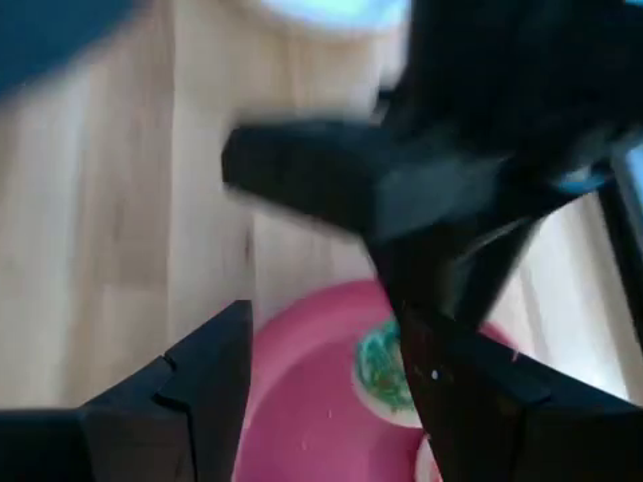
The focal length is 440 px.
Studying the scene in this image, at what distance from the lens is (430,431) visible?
0.296 ft

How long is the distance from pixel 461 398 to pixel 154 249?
6.93 inches

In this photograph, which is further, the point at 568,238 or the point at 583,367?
the point at 568,238

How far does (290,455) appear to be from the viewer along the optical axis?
20.5cm

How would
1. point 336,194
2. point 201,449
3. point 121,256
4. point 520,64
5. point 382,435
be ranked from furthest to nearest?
1. point 382,435
2. point 121,256
3. point 520,64
4. point 336,194
5. point 201,449

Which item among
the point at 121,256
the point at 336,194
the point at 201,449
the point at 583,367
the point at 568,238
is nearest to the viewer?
the point at 201,449

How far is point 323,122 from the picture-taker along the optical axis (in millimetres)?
100

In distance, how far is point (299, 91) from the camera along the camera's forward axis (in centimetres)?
28.3

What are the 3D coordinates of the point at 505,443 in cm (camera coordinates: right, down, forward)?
(2.7, 2.9, 6.5)

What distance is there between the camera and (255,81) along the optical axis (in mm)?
273

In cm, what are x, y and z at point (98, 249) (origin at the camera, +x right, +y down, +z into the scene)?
(-10.8, 0.4, 20.2)

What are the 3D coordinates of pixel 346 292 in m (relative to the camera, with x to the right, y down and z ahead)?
(0.013, 0.027, 0.231)

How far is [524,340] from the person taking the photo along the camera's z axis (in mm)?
293

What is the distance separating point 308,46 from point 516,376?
0.281 meters

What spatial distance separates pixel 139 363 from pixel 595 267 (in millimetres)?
331

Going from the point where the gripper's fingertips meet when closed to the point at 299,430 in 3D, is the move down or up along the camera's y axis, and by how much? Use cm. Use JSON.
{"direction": "down", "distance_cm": 7.3}

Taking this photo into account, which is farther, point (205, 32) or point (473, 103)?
point (205, 32)

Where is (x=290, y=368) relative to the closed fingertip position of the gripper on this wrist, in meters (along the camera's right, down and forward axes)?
(-0.018, 0.045, 0.108)

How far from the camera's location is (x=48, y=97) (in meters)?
0.215

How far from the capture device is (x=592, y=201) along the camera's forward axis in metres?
0.373

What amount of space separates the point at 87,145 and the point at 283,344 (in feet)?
0.471

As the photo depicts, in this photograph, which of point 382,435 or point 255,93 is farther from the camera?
point 255,93

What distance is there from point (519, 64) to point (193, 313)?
17.0 centimetres

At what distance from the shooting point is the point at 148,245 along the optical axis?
0.213 m

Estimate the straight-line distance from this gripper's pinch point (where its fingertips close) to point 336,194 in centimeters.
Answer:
3.3

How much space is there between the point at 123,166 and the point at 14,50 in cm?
8.3

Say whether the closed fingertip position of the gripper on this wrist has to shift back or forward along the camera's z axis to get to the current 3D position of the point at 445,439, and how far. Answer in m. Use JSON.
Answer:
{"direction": "back", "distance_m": 0.026}
